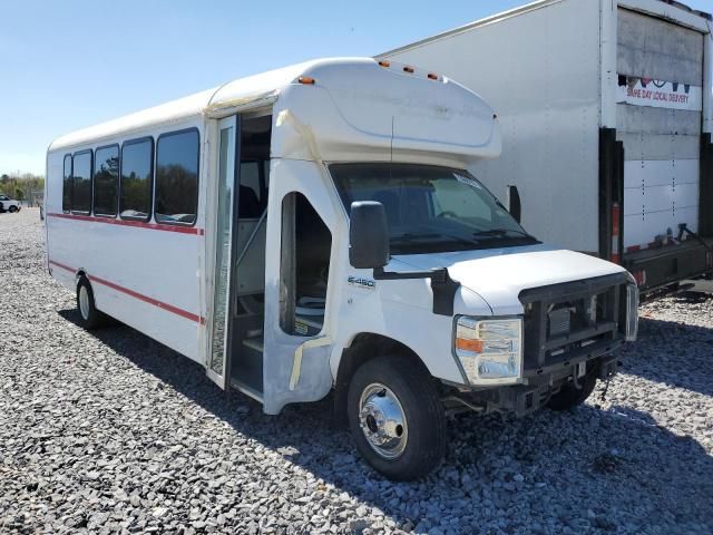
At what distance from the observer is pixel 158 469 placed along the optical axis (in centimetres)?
424

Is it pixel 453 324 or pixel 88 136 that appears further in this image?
pixel 88 136

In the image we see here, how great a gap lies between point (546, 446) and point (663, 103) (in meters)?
4.35

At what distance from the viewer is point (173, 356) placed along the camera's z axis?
23.7 feet

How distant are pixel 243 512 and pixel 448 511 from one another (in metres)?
1.21

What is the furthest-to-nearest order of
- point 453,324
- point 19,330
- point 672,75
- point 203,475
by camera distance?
1. point 19,330
2. point 672,75
3. point 203,475
4. point 453,324

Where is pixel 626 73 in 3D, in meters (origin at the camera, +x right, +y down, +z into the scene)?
(2.73, -1.96, 6.32)

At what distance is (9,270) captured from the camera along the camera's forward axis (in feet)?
49.6

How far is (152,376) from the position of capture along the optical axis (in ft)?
21.1

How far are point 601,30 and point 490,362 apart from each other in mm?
4102

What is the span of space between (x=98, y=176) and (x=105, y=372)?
2.67 meters

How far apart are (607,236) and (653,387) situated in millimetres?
1468

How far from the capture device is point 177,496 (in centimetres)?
389

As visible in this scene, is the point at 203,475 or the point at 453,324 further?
the point at 203,475

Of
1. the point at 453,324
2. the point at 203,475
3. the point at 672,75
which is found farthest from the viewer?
the point at 672,75

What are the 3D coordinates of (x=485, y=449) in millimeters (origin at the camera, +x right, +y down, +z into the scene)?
(921, 1304, 4473)

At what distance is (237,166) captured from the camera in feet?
16.0

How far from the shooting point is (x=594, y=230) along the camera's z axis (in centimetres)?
621

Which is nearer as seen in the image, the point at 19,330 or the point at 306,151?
the point at 306,151

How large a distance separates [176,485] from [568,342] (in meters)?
2.65

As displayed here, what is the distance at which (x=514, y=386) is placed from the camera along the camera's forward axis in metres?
3.71

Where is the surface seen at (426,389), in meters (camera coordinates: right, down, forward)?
(0.42, 0.74, 3.81)

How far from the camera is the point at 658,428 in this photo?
15.8 feet
